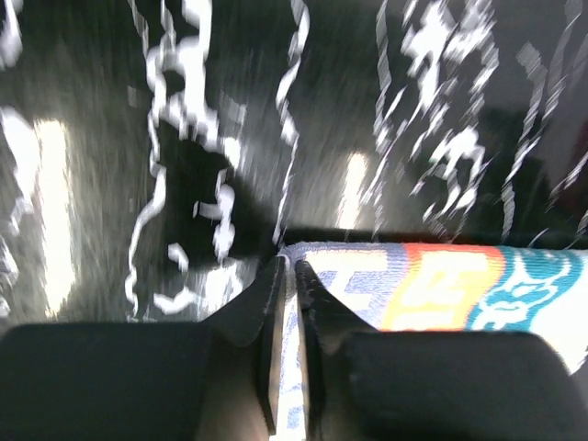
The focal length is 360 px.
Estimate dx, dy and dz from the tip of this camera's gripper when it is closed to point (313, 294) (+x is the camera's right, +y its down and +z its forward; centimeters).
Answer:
(0.7, 0.1, -4.4)

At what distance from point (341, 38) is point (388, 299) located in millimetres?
121

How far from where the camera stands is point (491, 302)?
0.663ft

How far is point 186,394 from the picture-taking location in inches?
1.53

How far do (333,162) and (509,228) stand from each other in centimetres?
12.4

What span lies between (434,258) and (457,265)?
1.4 cm

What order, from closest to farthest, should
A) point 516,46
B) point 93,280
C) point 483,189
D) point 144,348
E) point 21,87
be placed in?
point 144,348 < point 21,87 < point 93,280 < point 516,46 < point 483,189

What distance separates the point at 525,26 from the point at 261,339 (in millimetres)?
185

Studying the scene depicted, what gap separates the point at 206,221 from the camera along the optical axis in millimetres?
146

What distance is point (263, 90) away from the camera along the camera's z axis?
0.446 feet

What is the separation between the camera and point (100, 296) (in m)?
0.142

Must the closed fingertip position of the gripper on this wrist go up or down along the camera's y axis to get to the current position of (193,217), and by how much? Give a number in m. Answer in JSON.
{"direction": "up", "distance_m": 0.022}

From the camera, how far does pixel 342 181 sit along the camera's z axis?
16.0 cm

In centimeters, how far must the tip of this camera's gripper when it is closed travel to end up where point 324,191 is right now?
3.8

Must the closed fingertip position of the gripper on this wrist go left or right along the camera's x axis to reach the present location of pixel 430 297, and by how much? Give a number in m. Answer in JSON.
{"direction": "right", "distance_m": 0.073}

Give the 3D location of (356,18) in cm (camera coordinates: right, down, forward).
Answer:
(2.4, -8.0, 13.8)

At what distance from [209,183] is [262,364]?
0.261 feet

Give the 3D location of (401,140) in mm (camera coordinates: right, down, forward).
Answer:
(49, -38, 163)

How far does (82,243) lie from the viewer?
0.133m

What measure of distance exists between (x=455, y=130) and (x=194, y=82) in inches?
4.79

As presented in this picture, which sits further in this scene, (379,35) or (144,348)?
(379,35)

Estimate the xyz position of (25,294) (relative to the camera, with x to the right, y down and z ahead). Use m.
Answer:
(-0.101, 0.026, 0.132)

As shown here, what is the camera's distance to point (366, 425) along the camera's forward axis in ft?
0.128

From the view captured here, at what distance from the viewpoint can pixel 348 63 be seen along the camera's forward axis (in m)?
0.143

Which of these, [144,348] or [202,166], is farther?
[202,166]

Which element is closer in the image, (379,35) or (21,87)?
(21,87)

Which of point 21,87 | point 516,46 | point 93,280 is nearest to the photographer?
point 21,87
